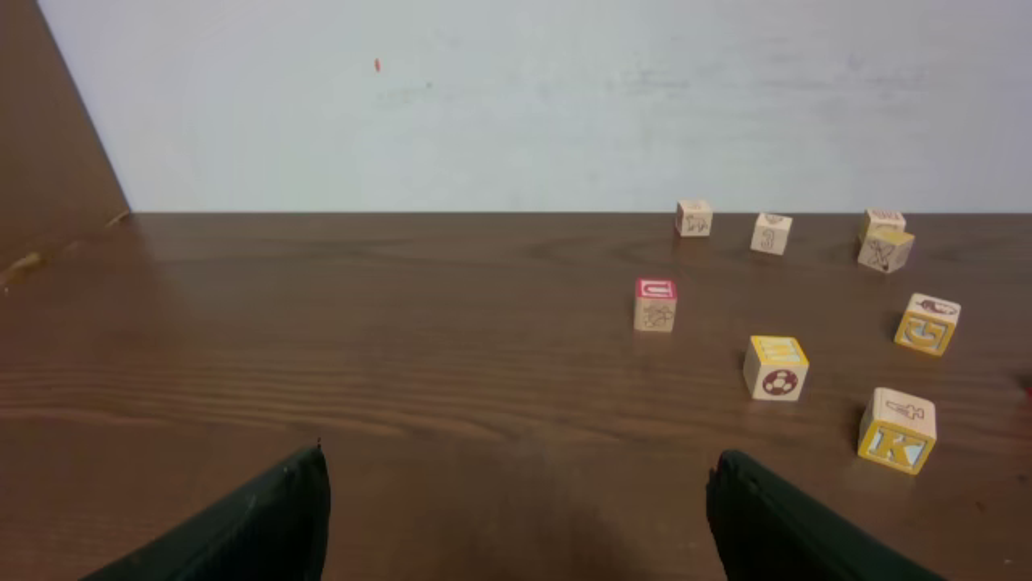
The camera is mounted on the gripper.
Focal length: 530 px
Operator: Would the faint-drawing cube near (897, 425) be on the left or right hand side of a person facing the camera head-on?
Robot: left
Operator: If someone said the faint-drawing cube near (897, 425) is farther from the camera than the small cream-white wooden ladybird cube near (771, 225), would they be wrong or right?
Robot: wrong
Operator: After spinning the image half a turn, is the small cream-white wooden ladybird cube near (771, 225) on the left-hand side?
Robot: yes
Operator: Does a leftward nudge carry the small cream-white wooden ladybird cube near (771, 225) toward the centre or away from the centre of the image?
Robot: toward the centre
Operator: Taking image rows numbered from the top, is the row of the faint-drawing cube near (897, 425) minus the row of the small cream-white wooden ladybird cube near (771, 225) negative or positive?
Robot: positive
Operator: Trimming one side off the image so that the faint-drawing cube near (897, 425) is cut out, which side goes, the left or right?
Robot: right
